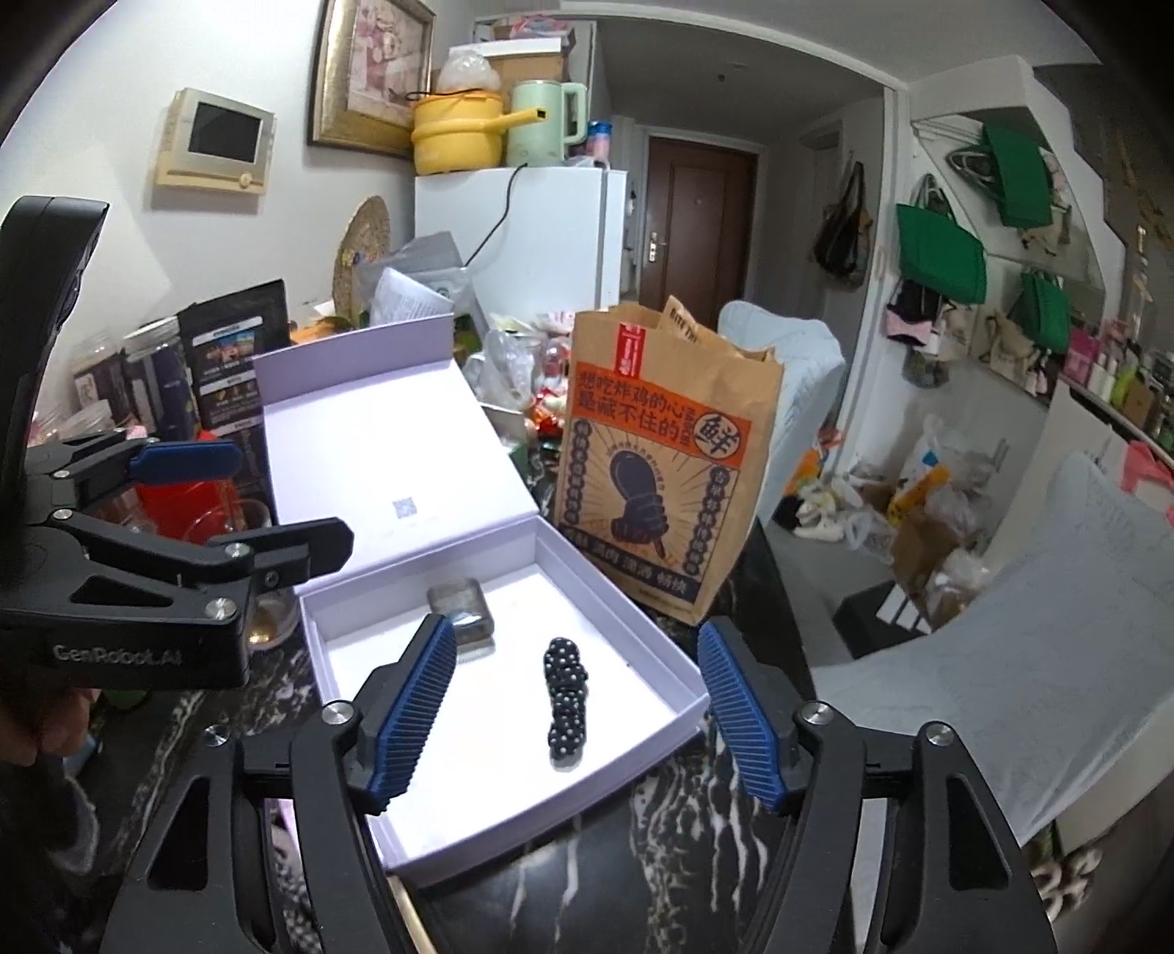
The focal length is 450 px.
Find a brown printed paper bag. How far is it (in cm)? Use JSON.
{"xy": [660, 456], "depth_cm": 32.6}
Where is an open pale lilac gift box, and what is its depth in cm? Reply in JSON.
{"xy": [682, 672], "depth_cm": 28.5}
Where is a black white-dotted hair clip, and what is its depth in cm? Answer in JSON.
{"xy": [563, 690], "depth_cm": 29.0}
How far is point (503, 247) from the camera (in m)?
0.929
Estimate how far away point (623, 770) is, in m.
0.236
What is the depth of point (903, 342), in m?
1.396
